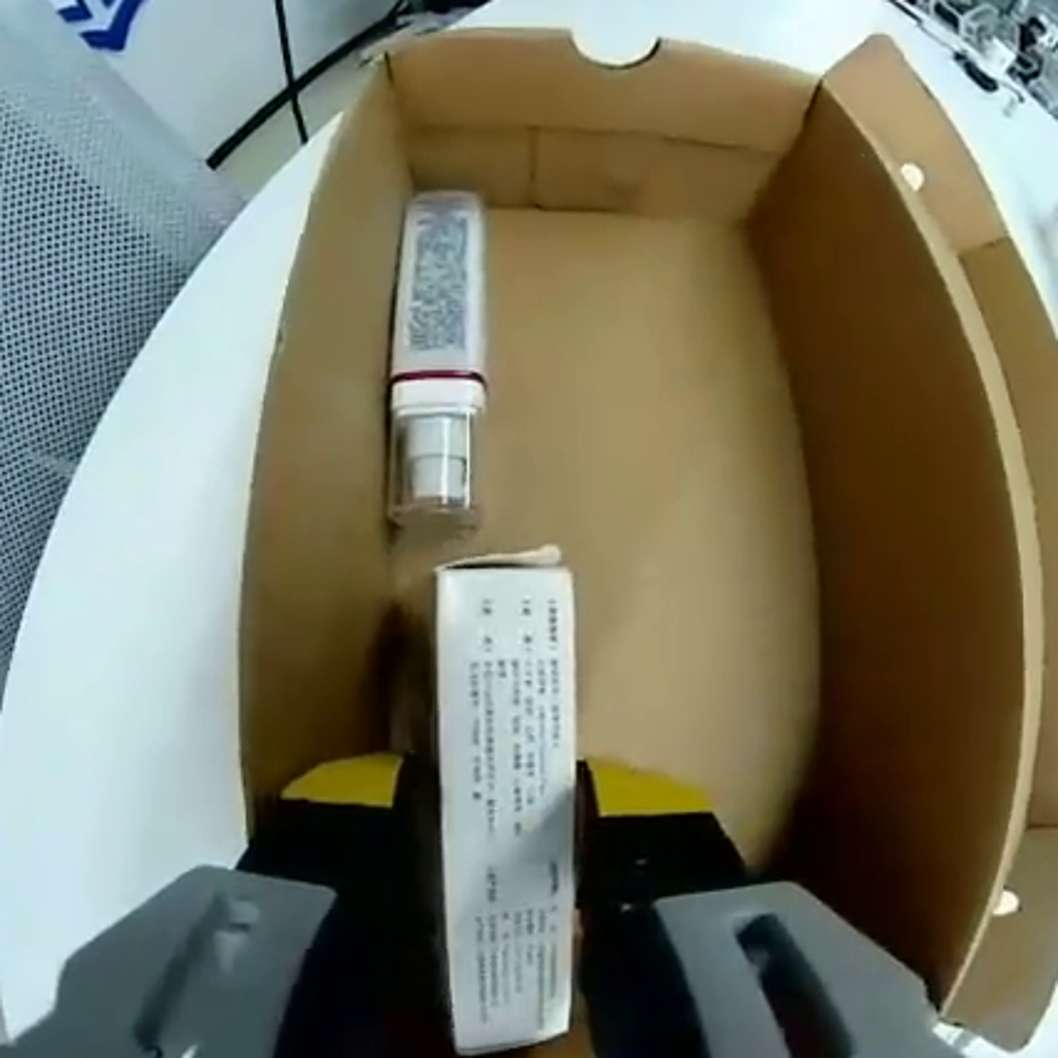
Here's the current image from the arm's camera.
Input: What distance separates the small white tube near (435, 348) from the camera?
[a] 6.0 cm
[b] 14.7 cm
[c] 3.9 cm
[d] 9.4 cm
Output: b
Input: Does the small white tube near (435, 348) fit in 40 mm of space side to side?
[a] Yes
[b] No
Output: a
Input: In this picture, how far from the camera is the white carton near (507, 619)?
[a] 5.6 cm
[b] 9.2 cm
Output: b
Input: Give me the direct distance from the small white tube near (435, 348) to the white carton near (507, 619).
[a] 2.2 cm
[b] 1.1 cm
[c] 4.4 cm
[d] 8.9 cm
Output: d
